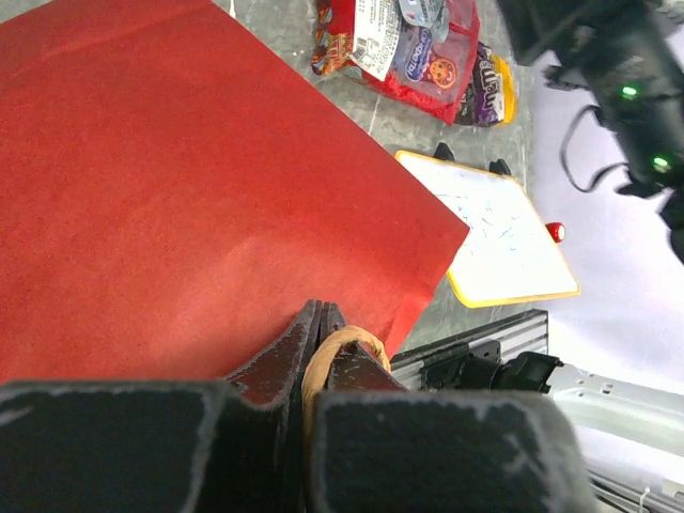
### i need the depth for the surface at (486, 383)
59.0 centimetres

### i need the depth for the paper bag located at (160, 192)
16.4 centimetres

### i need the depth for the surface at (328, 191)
20.5 centimetres

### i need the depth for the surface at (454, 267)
44.8 centimetres

